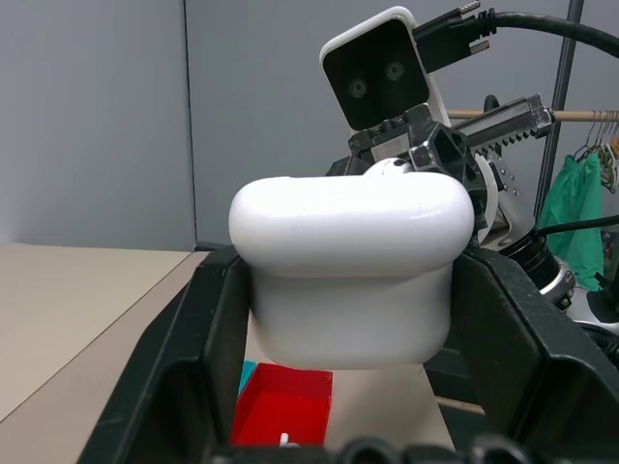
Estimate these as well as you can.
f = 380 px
Query: i need the depth for point (x=506, y=132)
Measure in centimetres. Just the number.
Result: 19.1
Query: i need the depth for the case at (x=349, y=280)
Measure in centimetres. Just the number.
Result: 8.6
Query: i need the depth for point (x=387, y=135)
Measure in centimetres. Just the number.
Result: 17.0
